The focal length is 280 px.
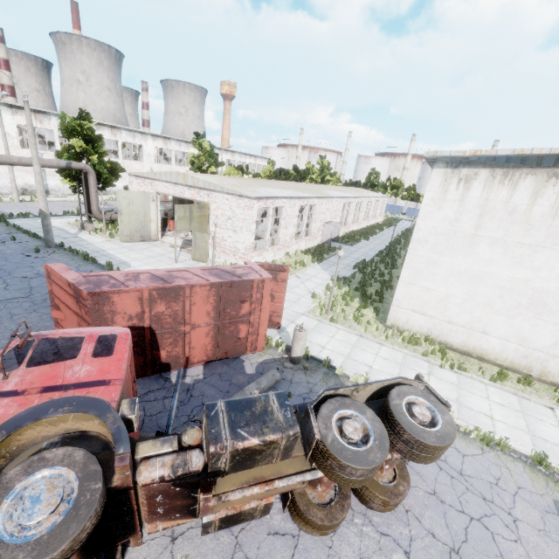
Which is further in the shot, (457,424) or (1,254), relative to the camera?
(1,254)

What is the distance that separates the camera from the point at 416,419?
5289 mm

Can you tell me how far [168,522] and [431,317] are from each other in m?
12.3

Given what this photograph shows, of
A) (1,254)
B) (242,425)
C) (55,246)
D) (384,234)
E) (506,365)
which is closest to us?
(242,425)

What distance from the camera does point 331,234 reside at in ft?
97.8

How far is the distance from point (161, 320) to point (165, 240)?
55.2 ft

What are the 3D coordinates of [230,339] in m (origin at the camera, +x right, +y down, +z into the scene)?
(-1.77, 2.15, 10.02)

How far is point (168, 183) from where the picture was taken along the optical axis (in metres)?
21.1

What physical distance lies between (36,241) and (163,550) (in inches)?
873

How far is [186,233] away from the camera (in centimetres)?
2558

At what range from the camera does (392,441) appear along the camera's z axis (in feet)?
17.2

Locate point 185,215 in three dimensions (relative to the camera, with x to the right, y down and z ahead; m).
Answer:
(-6.14, -4.20, 18.27)

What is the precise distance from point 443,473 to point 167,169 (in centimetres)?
5507

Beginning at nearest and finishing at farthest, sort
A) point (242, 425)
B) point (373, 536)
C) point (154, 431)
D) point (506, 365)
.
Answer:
point (242, 425) → point (373, 536) → point (154, 431) → point (506, 365)

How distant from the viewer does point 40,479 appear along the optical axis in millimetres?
3449

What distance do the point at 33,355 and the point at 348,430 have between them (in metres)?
6.14

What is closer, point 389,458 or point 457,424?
point 389,458

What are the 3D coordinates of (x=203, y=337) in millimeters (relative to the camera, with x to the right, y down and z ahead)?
(-2581, 1961, 9438)

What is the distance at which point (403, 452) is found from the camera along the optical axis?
5121 millimetres

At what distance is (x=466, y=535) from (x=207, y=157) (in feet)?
122

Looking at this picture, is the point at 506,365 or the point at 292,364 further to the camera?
the point at 506,365

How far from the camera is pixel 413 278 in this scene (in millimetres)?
12930

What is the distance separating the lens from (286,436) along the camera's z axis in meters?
4.29
